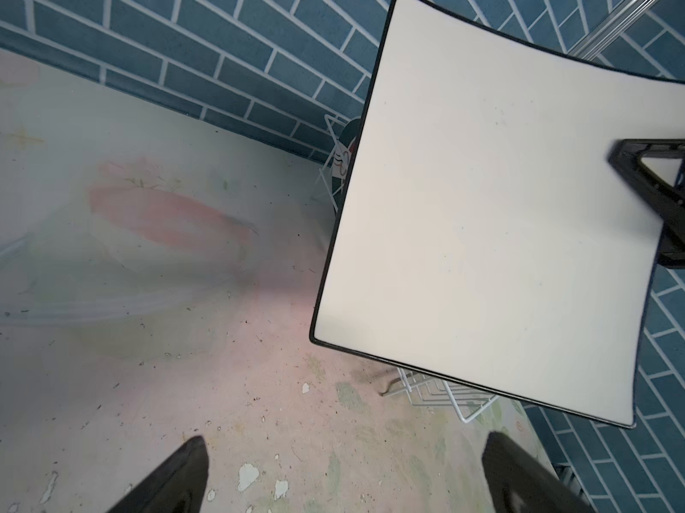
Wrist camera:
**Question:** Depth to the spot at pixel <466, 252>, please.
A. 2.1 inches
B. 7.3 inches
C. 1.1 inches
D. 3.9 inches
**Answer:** B

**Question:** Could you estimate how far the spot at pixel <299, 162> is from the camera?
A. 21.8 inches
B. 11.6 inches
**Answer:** A

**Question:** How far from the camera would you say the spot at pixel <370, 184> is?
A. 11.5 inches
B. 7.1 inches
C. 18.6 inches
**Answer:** B

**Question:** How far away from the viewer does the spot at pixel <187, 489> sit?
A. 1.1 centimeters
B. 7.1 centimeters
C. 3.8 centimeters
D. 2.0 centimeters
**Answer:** B

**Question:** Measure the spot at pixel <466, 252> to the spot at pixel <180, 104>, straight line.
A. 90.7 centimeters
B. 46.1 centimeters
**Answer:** B

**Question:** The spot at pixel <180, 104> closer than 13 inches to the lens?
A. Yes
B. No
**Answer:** B

